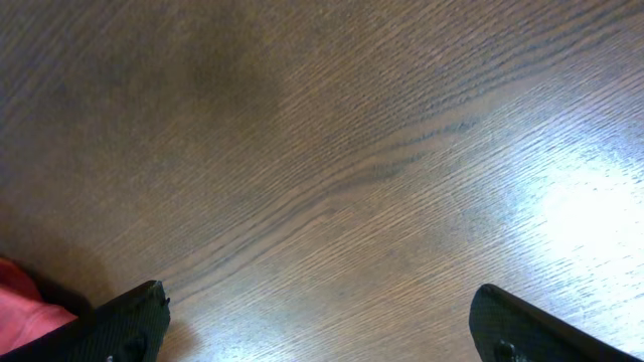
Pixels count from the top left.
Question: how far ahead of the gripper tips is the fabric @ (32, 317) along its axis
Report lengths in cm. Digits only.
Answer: 10.6

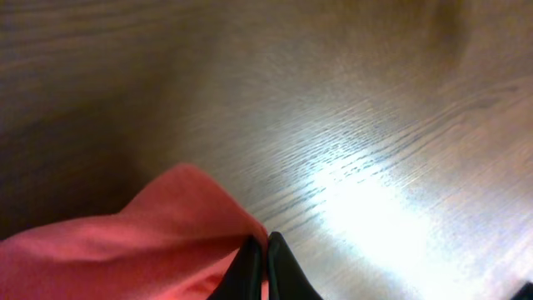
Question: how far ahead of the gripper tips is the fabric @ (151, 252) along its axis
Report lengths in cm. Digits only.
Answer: 3.8

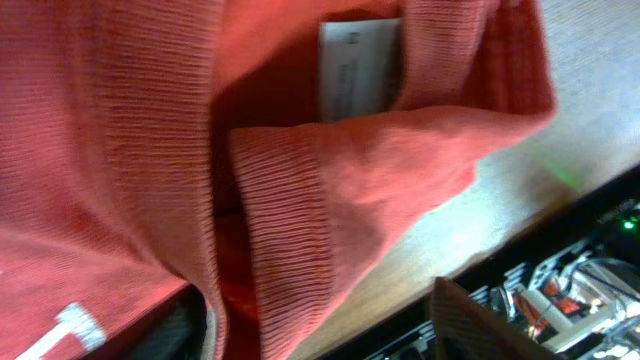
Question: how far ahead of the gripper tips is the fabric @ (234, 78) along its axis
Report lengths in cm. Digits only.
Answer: 4.7

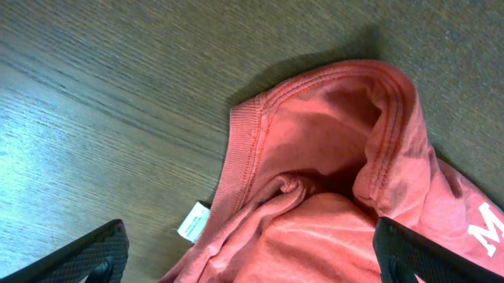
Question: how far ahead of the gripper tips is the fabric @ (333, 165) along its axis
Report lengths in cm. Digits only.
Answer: 6.6

